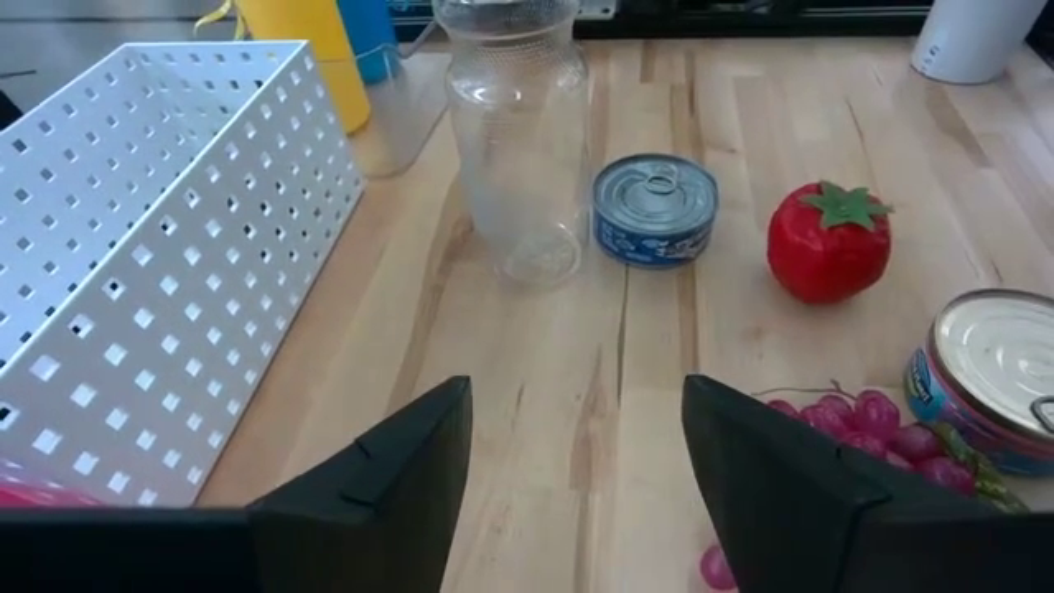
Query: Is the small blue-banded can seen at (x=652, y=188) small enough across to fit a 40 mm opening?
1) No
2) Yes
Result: 1)
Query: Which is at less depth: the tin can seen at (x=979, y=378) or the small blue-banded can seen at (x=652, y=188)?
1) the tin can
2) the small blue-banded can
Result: 1)
